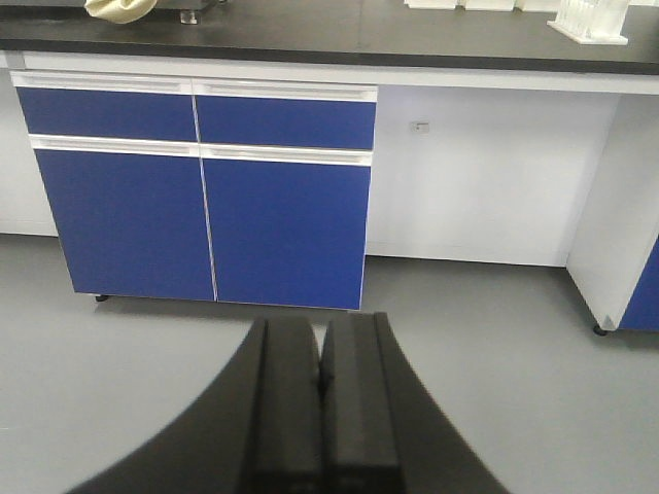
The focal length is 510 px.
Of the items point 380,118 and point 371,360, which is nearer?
point 371,360

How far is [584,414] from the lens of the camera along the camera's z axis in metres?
1.155

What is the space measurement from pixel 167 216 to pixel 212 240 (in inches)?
4.81

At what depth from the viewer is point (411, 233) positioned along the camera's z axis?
1.599 metres

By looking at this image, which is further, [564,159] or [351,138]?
[564,159]

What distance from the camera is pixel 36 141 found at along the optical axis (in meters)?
1.160

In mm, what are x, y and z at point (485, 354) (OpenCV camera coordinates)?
(428, 331, 1304)

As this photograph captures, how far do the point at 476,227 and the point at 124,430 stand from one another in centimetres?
111.0

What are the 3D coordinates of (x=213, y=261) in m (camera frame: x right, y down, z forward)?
(-0.267, 0.093, 1.289)

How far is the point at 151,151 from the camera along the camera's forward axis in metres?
1.149

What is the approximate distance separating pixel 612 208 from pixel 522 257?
0.329 meters

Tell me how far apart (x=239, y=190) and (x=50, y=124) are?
43.9 cm

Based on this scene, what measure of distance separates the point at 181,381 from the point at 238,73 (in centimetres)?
72.6

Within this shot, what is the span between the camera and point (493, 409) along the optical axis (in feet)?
3.807

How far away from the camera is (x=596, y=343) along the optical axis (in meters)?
1.344

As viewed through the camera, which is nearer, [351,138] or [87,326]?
[351,138]

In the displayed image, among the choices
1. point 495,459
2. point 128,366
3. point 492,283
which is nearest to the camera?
point 495,459

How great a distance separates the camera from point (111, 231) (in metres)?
1.268

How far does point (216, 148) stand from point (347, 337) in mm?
1071

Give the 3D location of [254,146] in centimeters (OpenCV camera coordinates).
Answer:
(-14.0, -17.5, 111.9)

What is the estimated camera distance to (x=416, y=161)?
4.838 feet

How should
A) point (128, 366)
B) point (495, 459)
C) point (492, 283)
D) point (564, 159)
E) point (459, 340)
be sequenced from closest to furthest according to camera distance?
point (495, 459)
point (128, 366)
point (459, 340)
point (564, 159)
point (492, 283)

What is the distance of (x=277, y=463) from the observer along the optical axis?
7.3 centimetres
